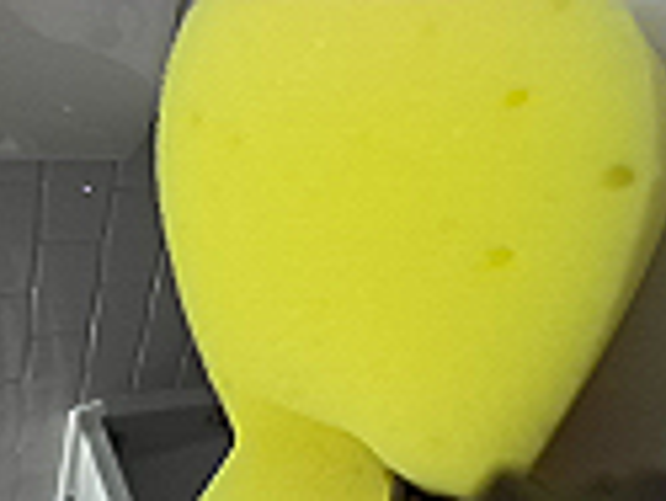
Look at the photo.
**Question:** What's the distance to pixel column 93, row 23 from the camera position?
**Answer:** 37 cm

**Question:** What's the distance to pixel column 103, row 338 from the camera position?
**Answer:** 77 cm

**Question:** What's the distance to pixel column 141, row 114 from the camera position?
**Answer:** 43 cm

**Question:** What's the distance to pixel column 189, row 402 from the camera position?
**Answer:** 92 cm

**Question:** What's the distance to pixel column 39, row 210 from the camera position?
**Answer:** 62 cm

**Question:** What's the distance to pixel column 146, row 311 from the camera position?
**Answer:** 79 cm

